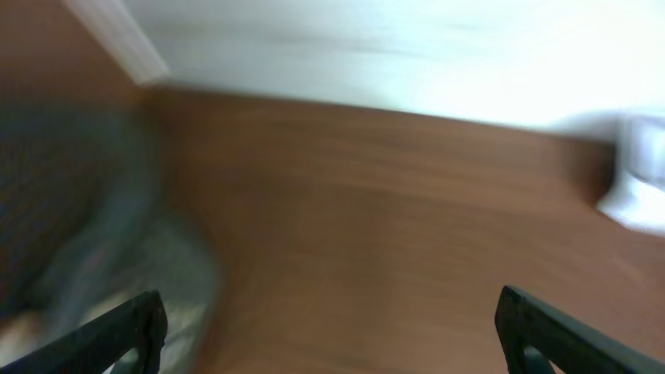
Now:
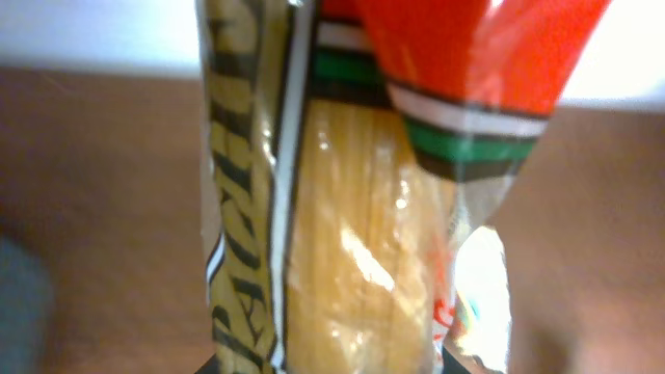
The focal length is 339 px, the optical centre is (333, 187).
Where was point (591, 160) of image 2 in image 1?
out of view
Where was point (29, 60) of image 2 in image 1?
[211, 76]
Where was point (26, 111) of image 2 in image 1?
[203, 119]
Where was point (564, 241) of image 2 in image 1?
out of view
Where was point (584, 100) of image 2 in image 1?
out of view
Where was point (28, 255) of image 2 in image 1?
[188, 247]
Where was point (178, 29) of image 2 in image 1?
[336, 43]
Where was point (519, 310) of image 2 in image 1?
out of view
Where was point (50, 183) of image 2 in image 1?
[211, 184]
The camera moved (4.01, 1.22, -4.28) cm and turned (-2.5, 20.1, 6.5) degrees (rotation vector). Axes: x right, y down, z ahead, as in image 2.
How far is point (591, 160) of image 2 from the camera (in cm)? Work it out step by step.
Match in image 1: out of view, so can't triangulate
Depth ≈ 73.8 cm
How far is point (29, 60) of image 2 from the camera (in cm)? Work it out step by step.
Match in image 1: (211, 76)
Lens distortion: small
Without the rotation = (211, 76) rotated by (2.5, -20.1, -6.5) degrees = (28, 57)
Shift in y = 57 − 60 = -3 px, too small to triangulate
Depth ≈ 50.2 cm
